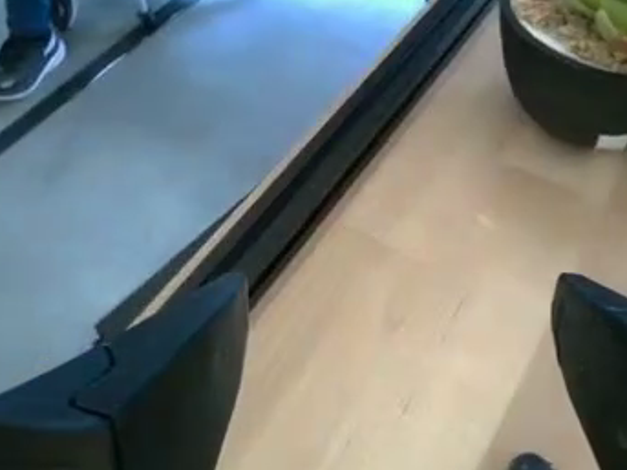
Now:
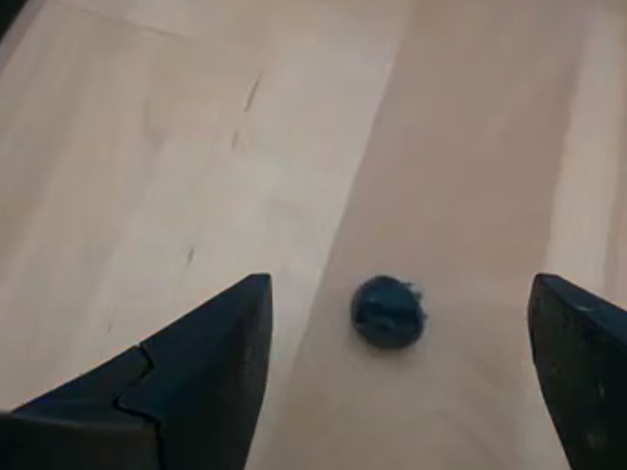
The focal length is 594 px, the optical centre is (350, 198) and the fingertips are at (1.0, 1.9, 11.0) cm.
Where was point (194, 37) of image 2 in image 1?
[425, 261]
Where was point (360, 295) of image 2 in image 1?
[515, 463]
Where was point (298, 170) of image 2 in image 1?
[482, 367]
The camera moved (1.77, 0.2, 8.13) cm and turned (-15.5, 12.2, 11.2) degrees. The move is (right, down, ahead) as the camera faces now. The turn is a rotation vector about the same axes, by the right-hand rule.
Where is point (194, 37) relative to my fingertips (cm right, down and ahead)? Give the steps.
Match in image 1: (425, 261)
Lens distortion: small
Without the rotation = (425, 261) rotated by (15.5, -12.2, -11.2) degrees = (293, 96)
Disparity in x = 293 - 194 = 99 px
Pixels from centre = 293 - 350 = -57 px
Depth = (focal length * move right - pixels from centre * move ahead) / disparity = (594 * 1.77 - (-57) * 8.13) / 99 = (1051.38 - (-463.41)) / 99 = 1514.79 / 99 = 15.3 cm
Right of the camera = (x - centre x) * depth / focal length = (194 - 350) * 15.3 / 594 = -4.0 cm
Down from the camera = (y - centre y) * depth / focal length = (37 - 198) * 15.3 / 594 = -4.1 cm
Offset = (right, down, depth) - fingertips = (-4.0, -4.1, 15.3) - (1.0, 1.9, 11.0) = (-5.0, -6.0, 4.3) cm
Between the fingers? no
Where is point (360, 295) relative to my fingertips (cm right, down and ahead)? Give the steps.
Match in image 1: (515, 463)
Lens distortion: small
Without the rotation = (515, 463) rotated by (15.5, -12.2, -11.2) degrees = (406, 261)
Disparity in x = 406 - 360 = 46 px
Pixels from centre = 406 - 350 = 56 px
Depth = (focal length * move right - pixels from centre * move ahead) / disparity = (594 * 1.77 - 56 * 8.13) / 46 = (1051.38 - 455.28) / 46 = 596.1 / 46 = 13.0 cm
Right of the camera = (x - centre x) * depth / focal length = (360 - 350) * 13.0 / 594 = 0.2 cm
Down from the camera = (y - centre y) * depth / focal length = (295 - 198) * 13.0 / 594 = 2.1 cm
Offset = (right, down, depth) - fingertips = (0.2, 2.1, 13.0) - (1.0, 1.9, 11.0) = (-0.8, 0.2, 2.0) cm
Between the fingers? no
